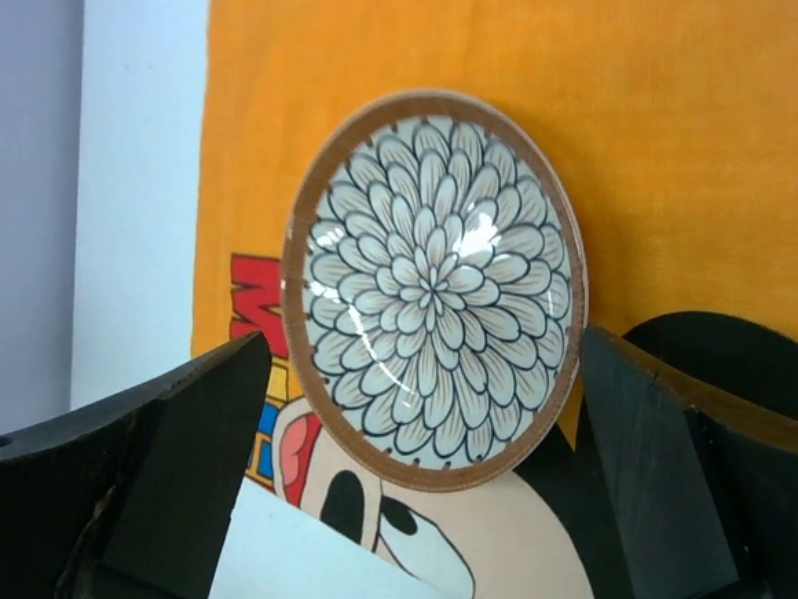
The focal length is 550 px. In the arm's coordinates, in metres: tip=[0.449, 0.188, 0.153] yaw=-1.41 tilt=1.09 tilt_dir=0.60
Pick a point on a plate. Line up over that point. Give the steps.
Plate: pixel (434, 289)
Where the gripper would land: (610, 324)
Gap right in the picture: about -0.099 m
Gap up in the picture: about 0.018 m
Picture right, in the arm's axes = (cos(yaw), sin(yaw)) = (cos(-1.41), sin(-1.41)) = (0.160, -0.987)
Picture up, in the arm's axes = (-sin(yaw), cos(yaw)) = (0.987, 0.160)
Move = gap right * picture right + gap up * picture up = -0.099 * (0.160, -0.987) + 0.018 * (0.987, 0.160) = (0.002, 0.101) m
Target = tip + move = (0.449, 0.188) + (0.002, 0.101) = (0.451, 0.289) m
Distance to move = sqrt(0.002^2 + 0.101^2) = 0.101 m
Lined up before moving (within 0.02 m)? 0.101 >= 0.02, so no
